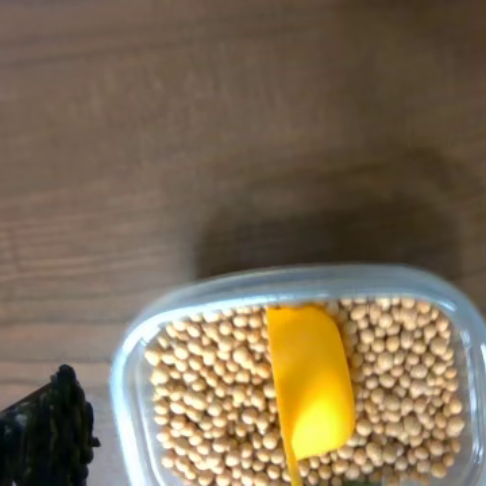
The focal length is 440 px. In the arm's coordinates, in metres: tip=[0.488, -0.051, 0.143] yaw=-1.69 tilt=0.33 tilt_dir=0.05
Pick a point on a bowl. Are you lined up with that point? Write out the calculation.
Bowl: pixel (324, 282)
Going straight down, the gripper lands at: (304, 305)
Gap right in the image ≈ 0.008 m
Gap up in the image ≈ 0.009 m
Image right, in the arm's axes = (cos(yaw), sin(yaw)) = (cos(-1.69), sin(-1.69)) = (-0.119, -0.993)
Image up, in the arm's axes = (-sin(yaw), cos(yaw)) = (0.993, -0.119)
Move = gap right × image right + gap up × image up = 0.008 × (-0.119, -0.993) + 0.009 × (0.993, -0.119) = (0.008, -0.009) m
New position = tip + move = (0.488, -0.051) + (0.008, -0.009) = (0.496, -0.060) m
Distance to move = √(0.008² + (-0.009)²) = 0.012 m
Lined up (within 0.02 m)? 0.012 < 0.02, so yes
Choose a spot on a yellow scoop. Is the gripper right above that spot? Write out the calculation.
Yellow scoop: pixel (305, 346)
Going straight down, the gripper lands at: (304, 305)
Gap right in the image ≈ 0.000 m
Gap up in the image ≈ -0.019 m
Image right, in the arm's axes = (cos(yaw), sin(yaw)) = (cos(-1.69), sin(-1.69)) = (-0.119, -0.993)
Image up, in the arm's axes = (-sin(yaw), cos(yaw)) = (0.993, -0.119)
Move = gap right × image right + gap up × image up = 0.000 × (-0.119, -0.993) + (-0.019) × (0.993, -0.119) = (-0.019, 0.002) m
New position = tip + move = (0.488, -0.051) + (-0.019, 0.002) = (0.469, -0.049) m
Distance to move = √((-0.019)² + 0.002²) = 0.019 m
Lined up (within 0.02 m)? 0.019 < 0.02, so yes
